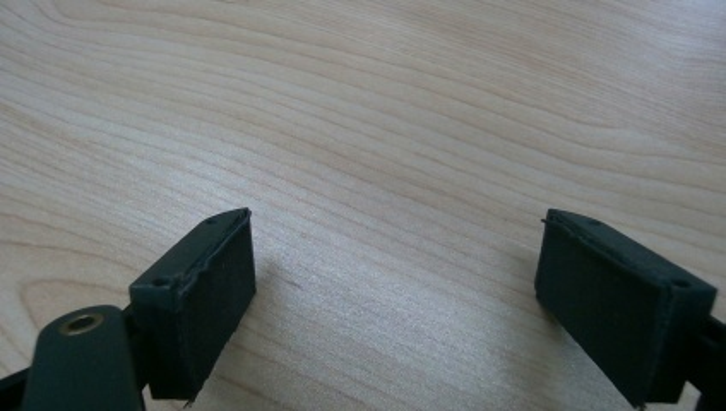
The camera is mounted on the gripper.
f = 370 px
The bench at (x=386, y=110) and the surface at (x=322, y=100) sit about 1.0 inches from each other.
From the viewpoint of this photo, the surface at (x=610, y=173) is 4.9 inches away.
The distance from the surface at (x=576, y=178) to the surface at (x=218, y=41) is 5.8 inches.
The surface at (x=488, y=307) is at a depth of 4.1 inches.
Measured point to point, the surface at (x=571, y=290) and the surface at (x=297, y=95) are 4.4 inches apart.
A straight line from the surface at (x=488, y=307) to the surface at (x=610, y=173) would be 2.6 inches long.
